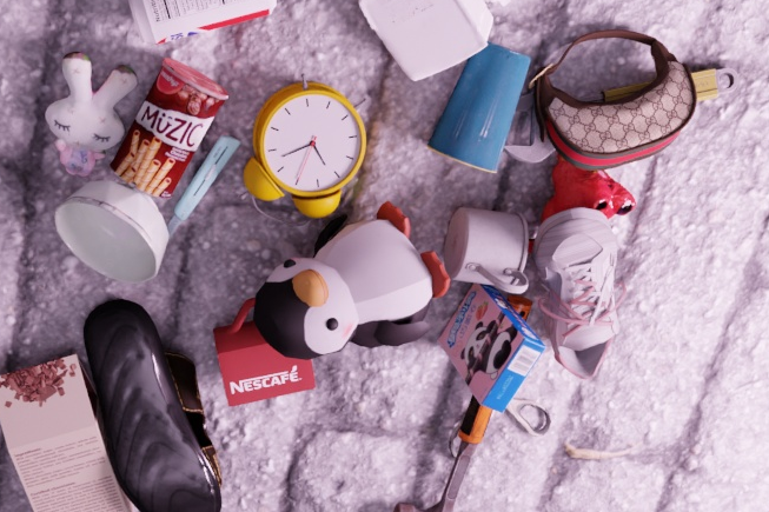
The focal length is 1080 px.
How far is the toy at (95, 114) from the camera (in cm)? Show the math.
Edge pixels: (116, 67), (84, 176)
Real size parallel to the image plane: about 11.2 cm
Size in pixels = sqrt((116 - 84)^2 + (176 - 67)^2) = 114 px
Distance from the camera = focal length * real size / size in pixels = 1080 * 11.2 / 114 = 106.1 cm
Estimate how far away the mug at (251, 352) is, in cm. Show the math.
Edge pixels: (249, 299), (271, 398)
Real size parallel to the image plane: about 11.0 cm
Size in pixels = sqrt((271 - 249)^2 + (398 - 299)^2) = 101 px
Distance from the camera = focal length * real size / size in pixels = 1080 * 11.0 / 101 = 117.6 cm
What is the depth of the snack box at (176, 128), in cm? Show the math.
Edge pixels: (199, 71), (138, 189)
Real size parallel to the image plane: about 13.1 cm
Size in pixels = sqrt((199 - 138)^2 + (189 - 71)^2) = 133 px
Distance from the camera = focal length * real size / size in pixels = 1080 * 13.1 / 133 = 106.4 cm
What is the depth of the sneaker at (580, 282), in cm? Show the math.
Edge pixels: (579, 206), (575, 375)
Real size parallel to the image plane: about 18.2 cm
Size in pixels = sqrt((579 - 575)^2 + (375 - 206)^2) = 169 px
Distance from the camera = focal length * real size / size in pixels = 1080 * 18.2 / 169 = 116.3 cm
